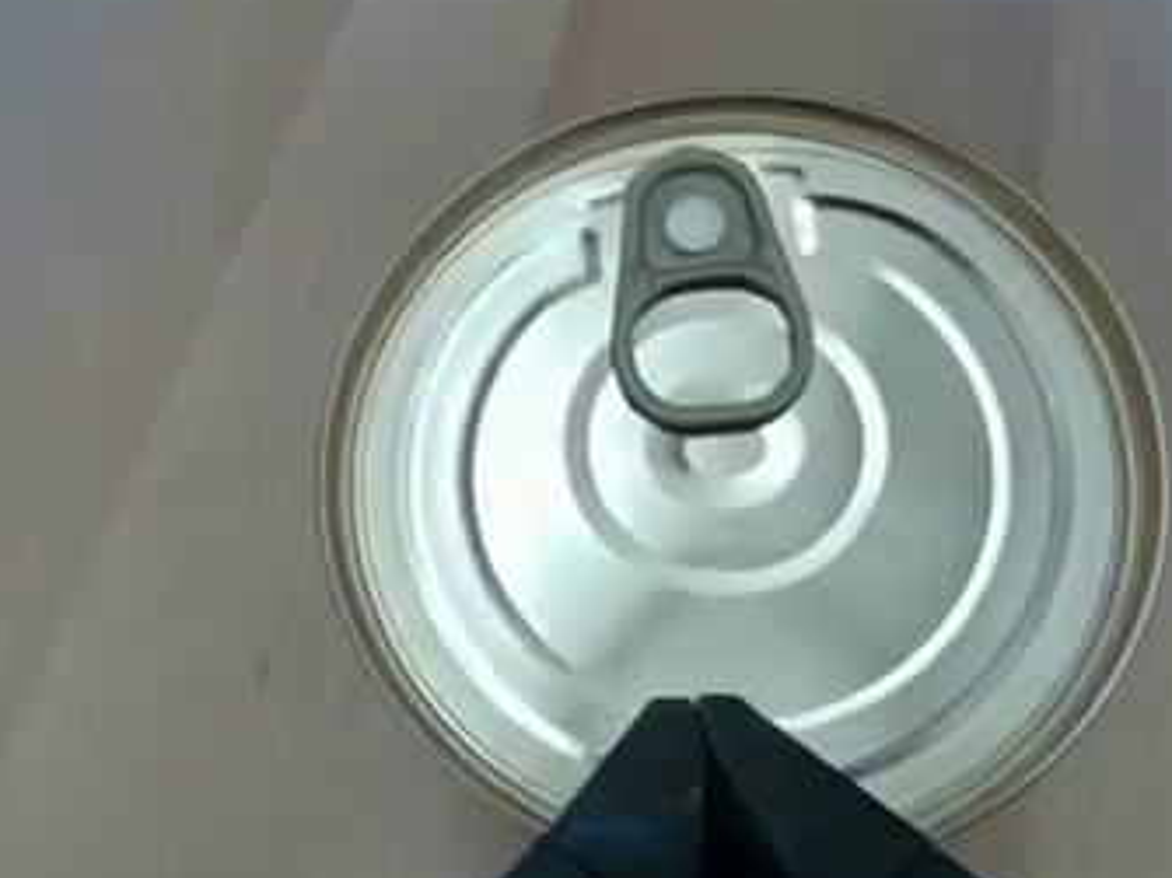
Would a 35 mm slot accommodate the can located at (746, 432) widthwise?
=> no
